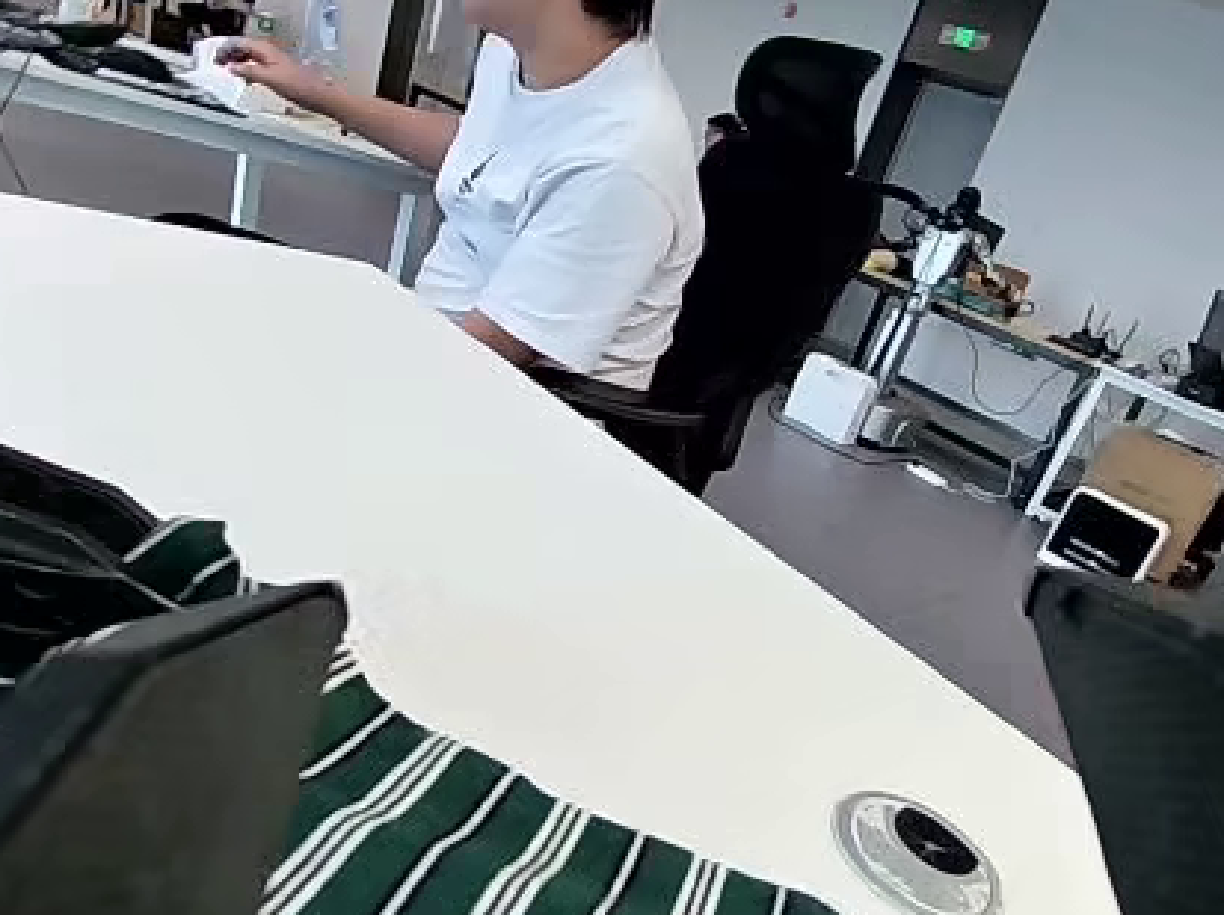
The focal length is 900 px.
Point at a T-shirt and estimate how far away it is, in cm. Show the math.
Position in the image: (570, 235)
Edges: (526, 342), (625, 44)
Span in pixels = sqrt((625 - 526)^2 + (342 - 44)^2) = 314 px
Physical span ≈ 36.3 cm
Depth = focal length * physical span / span in pixels = 900 * 36.3 / 314 = 104.0 cm
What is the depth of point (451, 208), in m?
1.106
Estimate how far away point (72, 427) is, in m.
0.423
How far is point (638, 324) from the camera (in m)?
1.074
